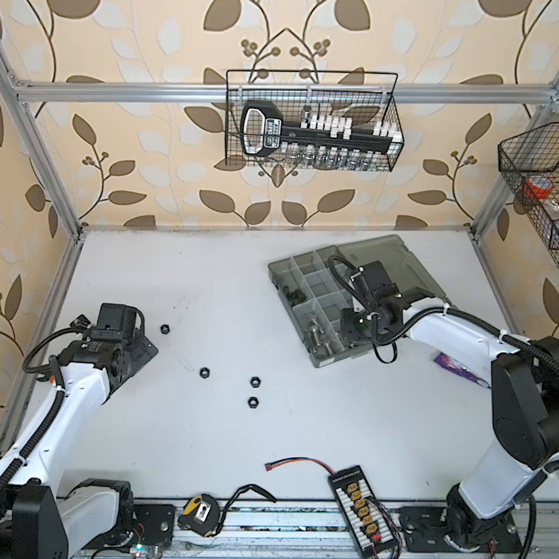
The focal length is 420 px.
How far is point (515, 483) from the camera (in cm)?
55.0
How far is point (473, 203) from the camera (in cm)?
118.7
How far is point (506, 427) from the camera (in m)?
0.50
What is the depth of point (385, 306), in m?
0.68
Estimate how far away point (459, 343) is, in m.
0.56
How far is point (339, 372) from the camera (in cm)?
95.7
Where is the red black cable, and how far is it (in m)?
(274, 463), 0.829 m
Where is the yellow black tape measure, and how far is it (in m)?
(201, 508), 0.748 m
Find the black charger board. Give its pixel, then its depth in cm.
(369, 522), 74.7 cm
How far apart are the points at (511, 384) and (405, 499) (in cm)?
43.8
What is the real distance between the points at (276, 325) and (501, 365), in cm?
58.9
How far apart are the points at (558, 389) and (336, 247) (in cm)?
67.0
